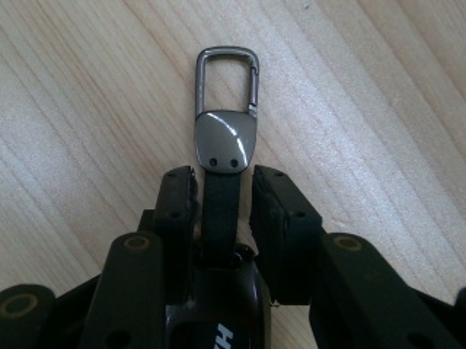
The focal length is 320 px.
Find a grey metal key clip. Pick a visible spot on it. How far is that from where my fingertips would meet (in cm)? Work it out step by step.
Where the fingertips would meet: pixel (221, 192), depth ≈ 11.2 cm
Grey metal key clip: pixel (224, 127), depth ≈ 10.4 cm
Ahead = object depth - fingertip depth = 10.4 - 11.2 = -0.8 cm
Right of the fingertips ≈ 0.1 cm
Down from the fingertips ≈ -2.2 cm
Total distance = sqrt(ahead^2 + right^2 + down^2) = sqrt((-0.8)^2 + 0.1^2 + (-2.2)^2) = 2.3 cm
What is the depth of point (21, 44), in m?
0.114
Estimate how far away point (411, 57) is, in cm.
10.8
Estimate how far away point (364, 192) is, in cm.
11.3
